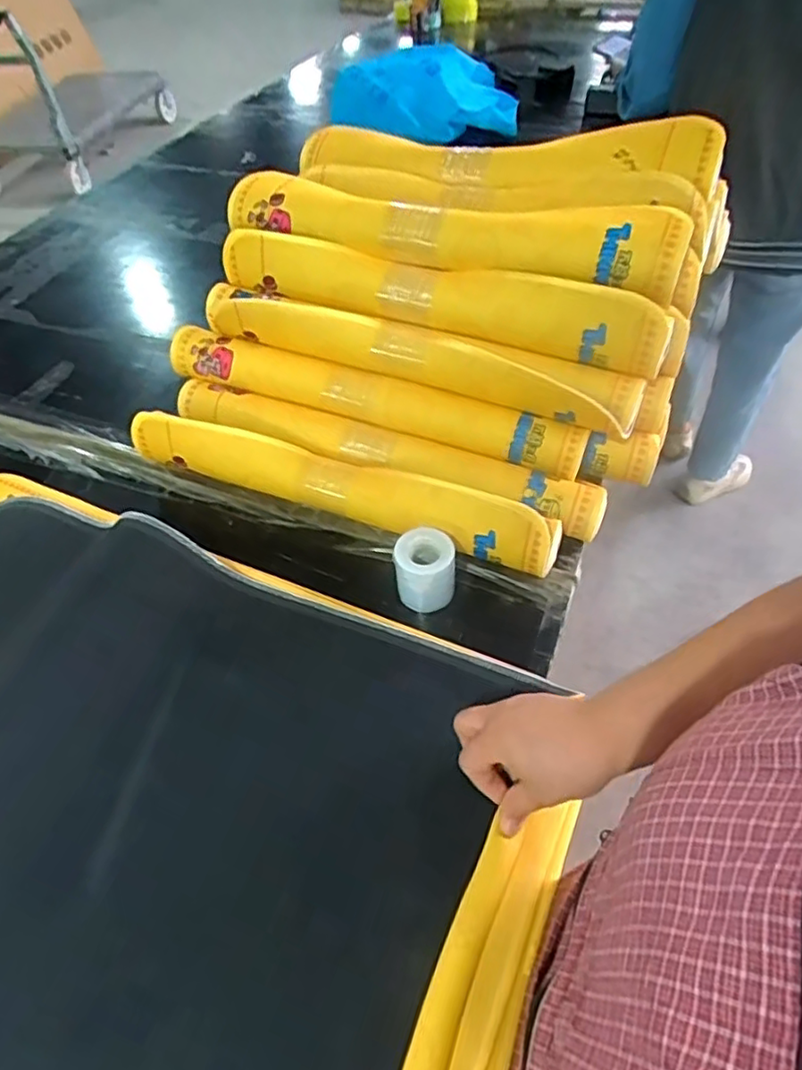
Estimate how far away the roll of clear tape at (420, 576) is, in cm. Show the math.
Edges: (423, 526), (423, 614)
True span ≈ 8.8 cm
Span in pixels = 614 - 526 = 88 px
Focal length ≈ 630 px
Depth = focal length * true span / span in pixels = 630 * 8.8 / 88 = 63.0 cm
